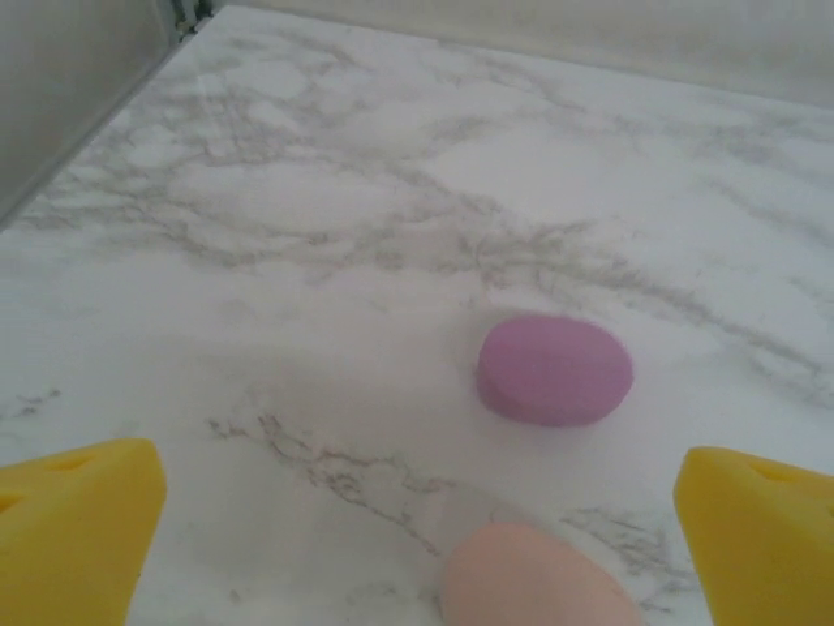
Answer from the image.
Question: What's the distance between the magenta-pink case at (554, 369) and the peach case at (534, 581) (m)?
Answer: Just about 0.075 m.

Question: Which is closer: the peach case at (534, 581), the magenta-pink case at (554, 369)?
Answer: The peach case is nearer the lens.

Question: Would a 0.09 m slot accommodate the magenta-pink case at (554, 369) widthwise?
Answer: yep

